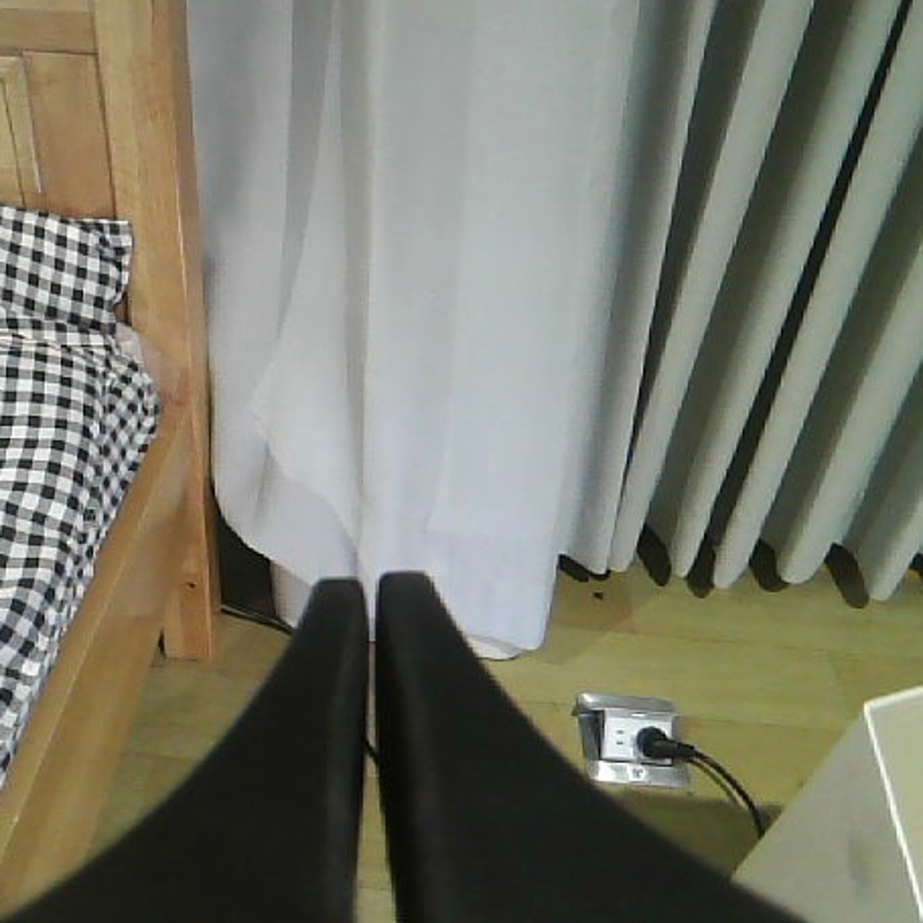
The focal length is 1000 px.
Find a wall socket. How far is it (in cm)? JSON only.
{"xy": [609, 719], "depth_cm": 119.8}
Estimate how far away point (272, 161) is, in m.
1.017
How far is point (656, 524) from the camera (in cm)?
142.0
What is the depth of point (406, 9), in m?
0.879
